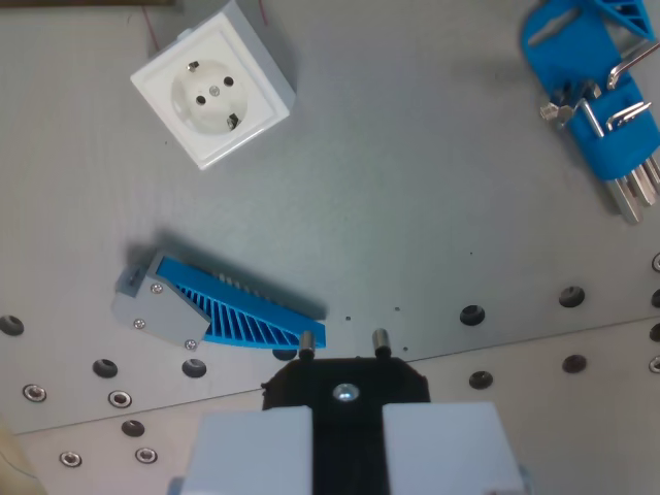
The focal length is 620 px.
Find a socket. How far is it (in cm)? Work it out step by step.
Pixel: (217, 87)
Edge pixels: (179, 35), (249, 139)
Size in the image = √((249 - 179)² + (139 - 35)²) = 125 px
Actual size ≈ 6.3 cm
Depth = focal length × actual size / size in the image = 620 × 6.3 / 125 = 31.2 cm
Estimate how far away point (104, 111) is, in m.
0.382
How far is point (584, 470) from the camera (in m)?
0.538
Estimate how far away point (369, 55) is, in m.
0.370
